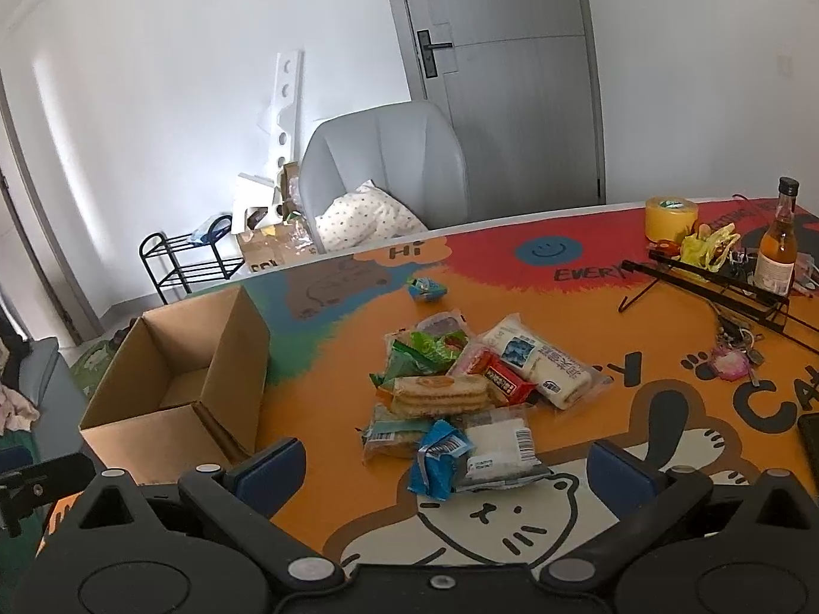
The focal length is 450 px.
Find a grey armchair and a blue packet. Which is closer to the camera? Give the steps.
Grey armchair: pixel (405, 148), depth ≈ 116.9 cm
Blue packet: pixel (445, 443), depth ≈ 32.9 cm
Depths: 32.9 < 116.9
Closer to the camera: blue packet
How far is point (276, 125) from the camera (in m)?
1.806
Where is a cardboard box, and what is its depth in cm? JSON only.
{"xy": [157, 392], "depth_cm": 46.5}
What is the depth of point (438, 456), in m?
0.321
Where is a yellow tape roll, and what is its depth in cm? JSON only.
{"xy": [669, 217], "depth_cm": 54.2}
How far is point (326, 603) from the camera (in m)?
0.049
